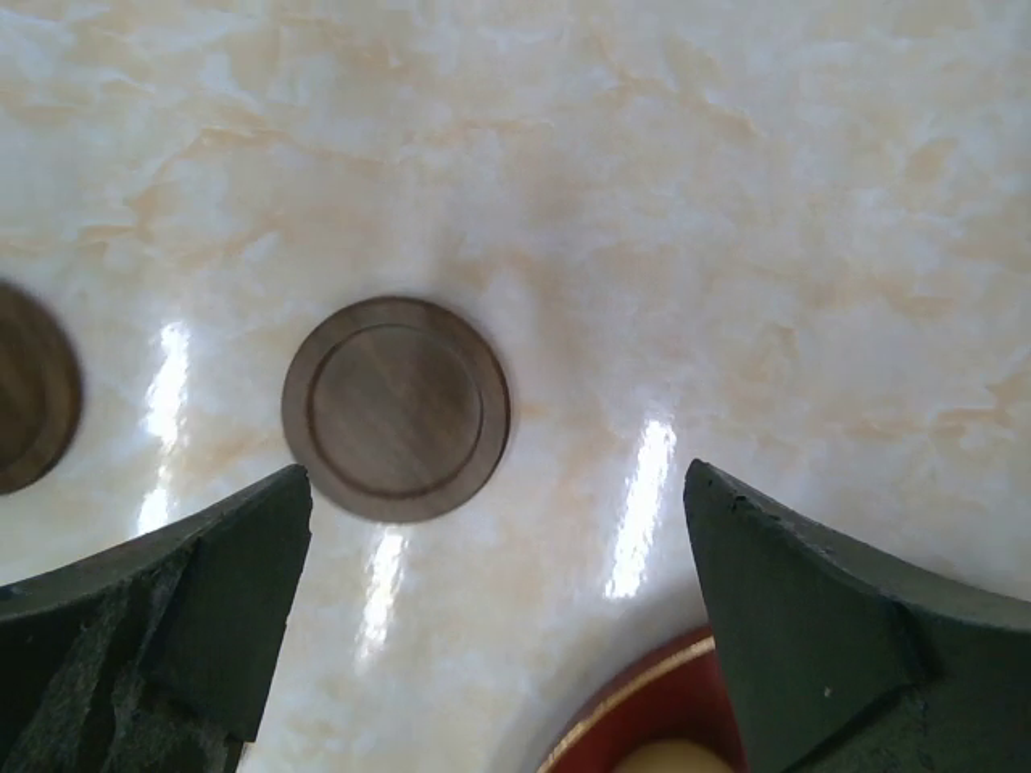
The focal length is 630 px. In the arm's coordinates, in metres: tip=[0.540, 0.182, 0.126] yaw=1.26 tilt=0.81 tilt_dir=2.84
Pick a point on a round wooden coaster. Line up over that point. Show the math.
Round wooden coaster: pixel (395, 390)
Spot straight below the gripper: (505, 426)
Offset right in the image ~ -0.044 m
Offset up in the image ~ 0.014 m
Image right, in the arm's axes = (cos(yaw), sin(yaw)) = (cos(1.26), sin(1.26)) = (0.306, 0.952)
Image up, in the arm's axes = (-sin(yaw), cos(yaw)) = (-0.952, 0.306)
Move = offset right * image right + offset up * image up = -0.044 * (0.306, 0.952) + 0.014 * (-0.952, 0.306) = (-0.027, -0.038) m
Target = tip + move = (0.540, 0.182) + (-0.027, -0.038) = (0.513, 0.144) m
Length of the move = sqrt((-0.027)**2 + (-0.038)**2) = 0.047 m
Lined up before the move (within 0.02 m)? 0.047 >= 0.02, so no
